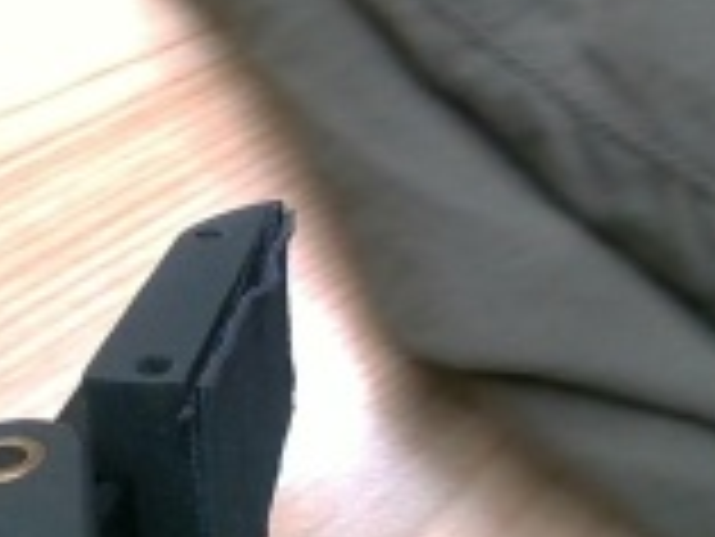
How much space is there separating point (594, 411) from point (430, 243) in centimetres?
2.9

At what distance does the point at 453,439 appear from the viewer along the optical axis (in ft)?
0.469

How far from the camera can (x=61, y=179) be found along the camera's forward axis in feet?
0.522

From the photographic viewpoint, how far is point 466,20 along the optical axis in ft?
0.450

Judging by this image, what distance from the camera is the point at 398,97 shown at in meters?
0.134

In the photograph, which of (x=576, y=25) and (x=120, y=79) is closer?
(x=576, y=25)

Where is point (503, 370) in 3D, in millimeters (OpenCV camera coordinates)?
(19, 13, 129)

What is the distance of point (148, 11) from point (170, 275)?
10.1 cm

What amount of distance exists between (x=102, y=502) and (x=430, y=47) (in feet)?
0.275

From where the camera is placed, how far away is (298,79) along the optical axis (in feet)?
0.473

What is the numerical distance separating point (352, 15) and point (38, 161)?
0.182 feet

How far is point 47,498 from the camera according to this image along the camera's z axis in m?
0.064

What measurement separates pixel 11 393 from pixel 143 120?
4.9 centimetres

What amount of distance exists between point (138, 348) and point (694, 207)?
0.222 feet

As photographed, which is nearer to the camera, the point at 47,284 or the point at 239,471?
the point at 239,471

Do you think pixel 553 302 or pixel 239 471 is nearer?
pixel 239 471

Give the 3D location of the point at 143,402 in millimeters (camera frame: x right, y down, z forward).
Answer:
(-15, 9, 71)

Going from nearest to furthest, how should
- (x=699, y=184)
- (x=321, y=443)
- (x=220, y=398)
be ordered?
(x=220, y=398)
(x=699, y=184)
(x=321, y=443)

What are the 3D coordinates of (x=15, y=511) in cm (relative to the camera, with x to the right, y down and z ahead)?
(-2.1, 1.5, 6.3)

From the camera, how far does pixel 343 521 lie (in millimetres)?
137

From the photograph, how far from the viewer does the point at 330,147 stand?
135 mm

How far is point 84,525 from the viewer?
0.201 feet

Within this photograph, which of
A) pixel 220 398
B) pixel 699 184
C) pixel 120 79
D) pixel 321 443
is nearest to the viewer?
pixel 220 398
